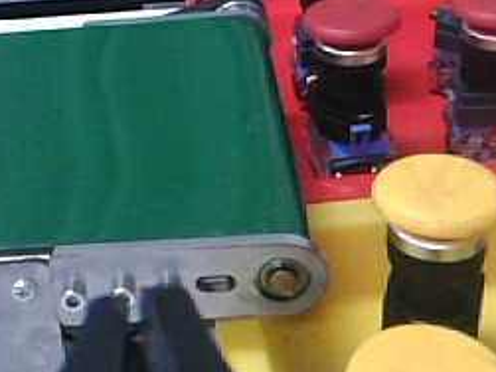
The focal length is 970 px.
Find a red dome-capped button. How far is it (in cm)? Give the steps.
Pixel: (348, 24)
Endpoints: (305, 23), (398, 23)
Apparent span = 398 - 305 = 93 px
Physical span: about 3.6 cm
Distance from the camera = focal length * physical span / apparent span = 970 * 3.6 / 93 = 37.5 cm
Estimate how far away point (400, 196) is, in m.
0.28
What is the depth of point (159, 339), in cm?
9.8
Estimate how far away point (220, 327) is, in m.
0.30
